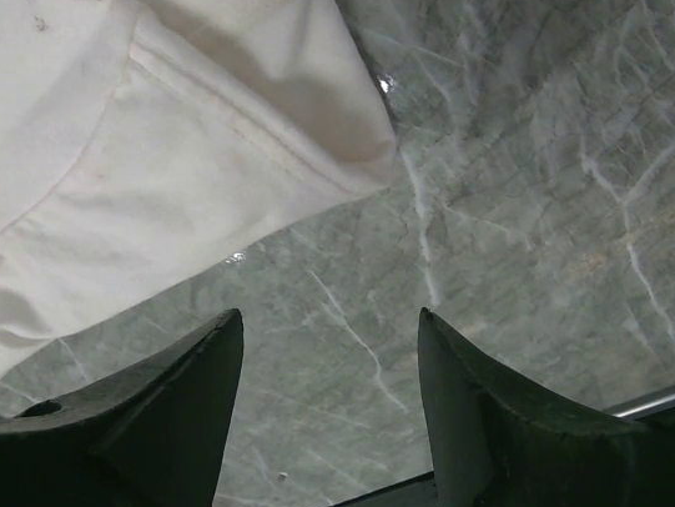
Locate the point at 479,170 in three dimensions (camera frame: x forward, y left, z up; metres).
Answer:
(0.163, -0.047, 0.028)

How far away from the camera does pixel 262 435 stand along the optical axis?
0.333m

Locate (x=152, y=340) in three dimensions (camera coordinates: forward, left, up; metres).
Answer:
(0.255, 0.096, -0.045)

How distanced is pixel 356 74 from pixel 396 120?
0.81 inches

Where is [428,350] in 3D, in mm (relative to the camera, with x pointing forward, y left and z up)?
(126, -24, -25)

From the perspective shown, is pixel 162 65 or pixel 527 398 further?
pixel 162 65

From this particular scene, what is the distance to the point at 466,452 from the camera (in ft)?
0.282

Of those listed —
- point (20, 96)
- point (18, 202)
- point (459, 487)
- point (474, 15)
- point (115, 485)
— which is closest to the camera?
point (115, 485)

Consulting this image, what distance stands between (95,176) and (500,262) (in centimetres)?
15.1

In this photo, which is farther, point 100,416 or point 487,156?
point 487,156

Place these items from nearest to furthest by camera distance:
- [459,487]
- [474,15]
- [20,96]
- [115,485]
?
1. [115,485]
2. [459,487]
3. [474,15]
4. [20,96]

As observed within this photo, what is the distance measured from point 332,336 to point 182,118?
13.3cm

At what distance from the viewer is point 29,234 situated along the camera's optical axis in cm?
18.7

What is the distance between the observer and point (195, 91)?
0.442ft

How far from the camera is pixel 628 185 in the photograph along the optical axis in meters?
0.162

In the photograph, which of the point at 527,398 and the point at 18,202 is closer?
the point at 527,398

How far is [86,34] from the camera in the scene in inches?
5.30

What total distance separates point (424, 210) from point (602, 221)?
2.53 inches

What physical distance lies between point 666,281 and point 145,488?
7.99 inches

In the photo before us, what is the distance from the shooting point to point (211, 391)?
4.50 inches

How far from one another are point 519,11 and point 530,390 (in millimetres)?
97

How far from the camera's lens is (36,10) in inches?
5.32

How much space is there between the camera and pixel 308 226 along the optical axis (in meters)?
0.188
